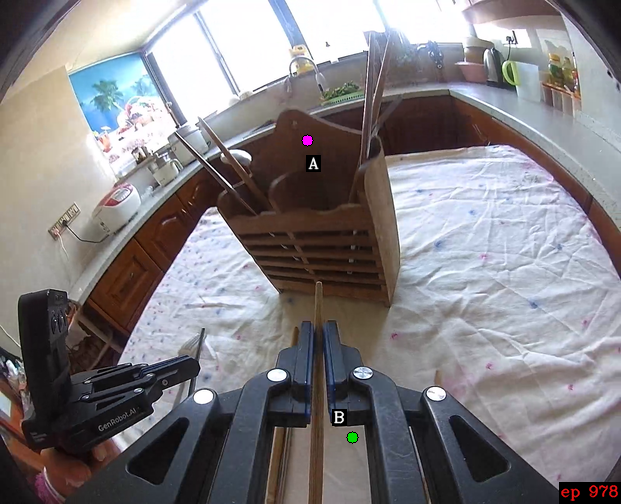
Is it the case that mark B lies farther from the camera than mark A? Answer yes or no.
No.

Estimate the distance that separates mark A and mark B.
9.9 in.

